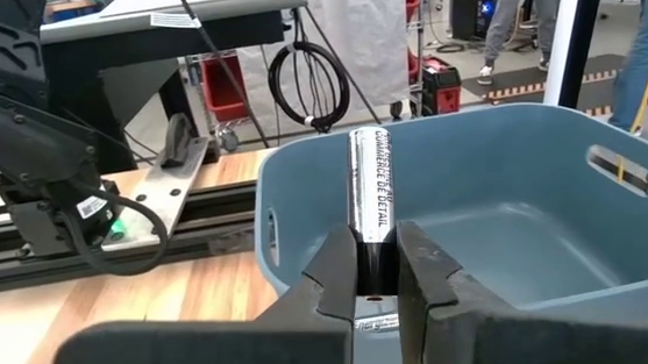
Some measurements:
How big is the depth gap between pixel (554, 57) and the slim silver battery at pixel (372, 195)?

73.0 inches

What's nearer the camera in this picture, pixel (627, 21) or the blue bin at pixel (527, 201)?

the blue bin at pixel (527, 201)

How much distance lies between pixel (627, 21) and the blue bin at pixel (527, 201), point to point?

178.6 inches

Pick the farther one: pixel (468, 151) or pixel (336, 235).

pixel (468, 151)

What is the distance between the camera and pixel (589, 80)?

106.6 inches

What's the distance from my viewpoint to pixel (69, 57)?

21.6 inches

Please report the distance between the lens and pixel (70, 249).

10.7 inches

